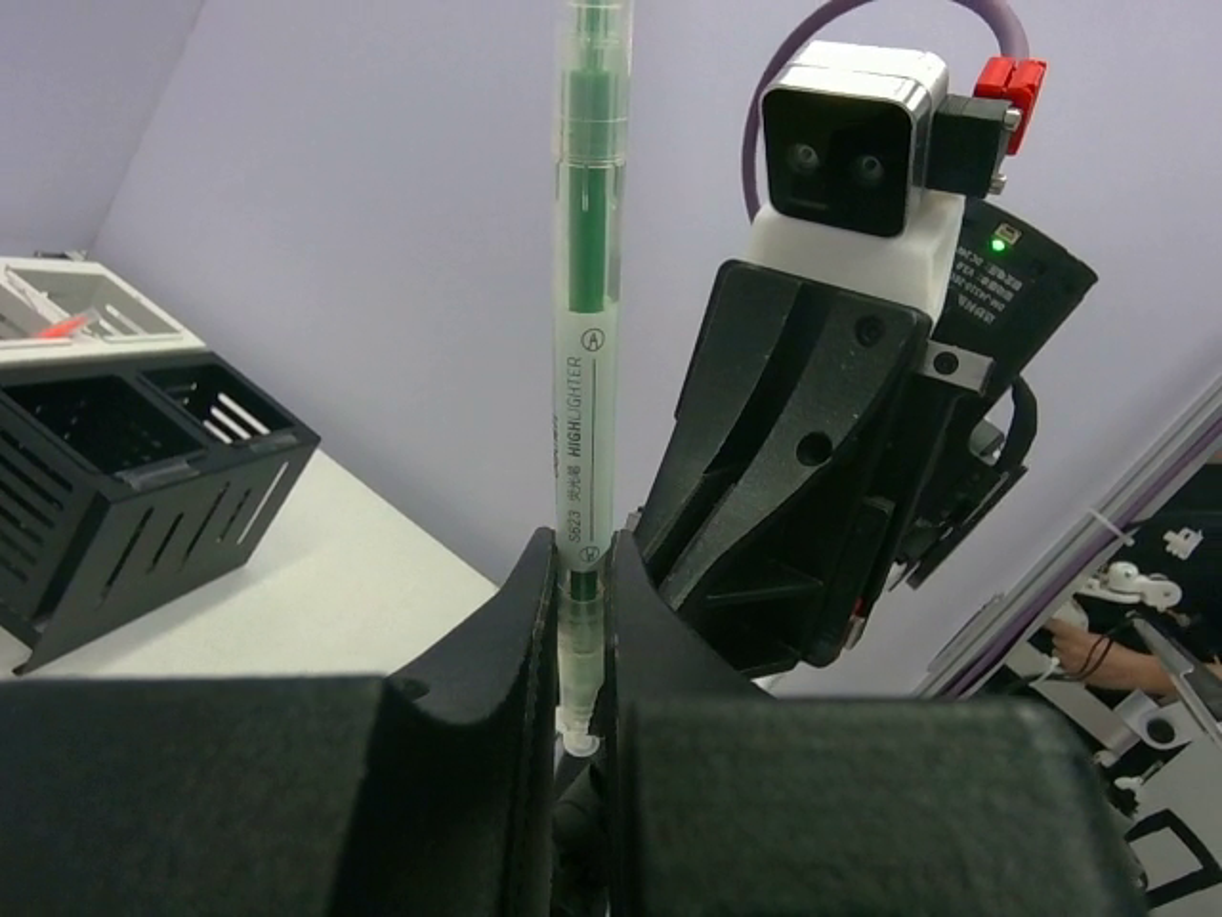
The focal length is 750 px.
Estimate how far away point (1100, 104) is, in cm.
64.6
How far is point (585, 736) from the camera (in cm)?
15.5
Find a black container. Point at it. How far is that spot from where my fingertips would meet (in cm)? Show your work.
Where the fingertips would meet: pixel (581, 587), depth ≈ 14.8 cm
Black container: pixel (149, 469), depth ≈ 40.0 cm
Forward = object depth - fingertip depth = 40.0 - 14.8 = 25.2 cm
Right of the fingertips ≈ -24.8 cm
Down from the fingertips ≈ -2.2 cm
Distance = √(forward² + right² + down²) = √(25.2² + (-24.8)² + (-2.2)²) = 35.4 cm
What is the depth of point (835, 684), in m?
0.790
